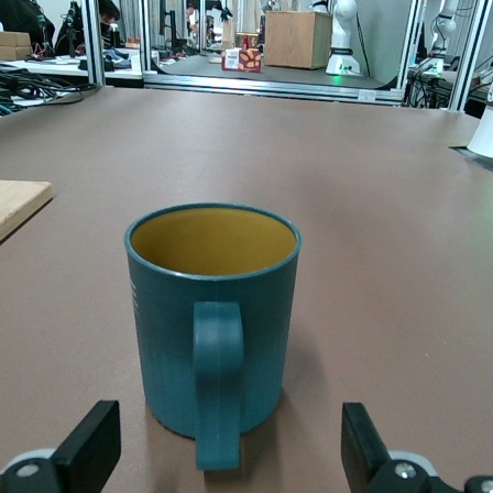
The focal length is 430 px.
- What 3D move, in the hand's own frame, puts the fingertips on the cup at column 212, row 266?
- 16 millimetres to the left; 47 millimetres up; 82 millimetres forward
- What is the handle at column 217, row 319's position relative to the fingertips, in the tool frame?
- 5 millimetres to the left; 37 millimetres up; 1 millimetre back
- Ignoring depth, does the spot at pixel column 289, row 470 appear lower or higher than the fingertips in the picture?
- Lower
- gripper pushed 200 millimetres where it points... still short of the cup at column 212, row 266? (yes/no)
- No
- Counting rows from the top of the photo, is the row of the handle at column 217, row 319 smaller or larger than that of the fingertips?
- Smaller
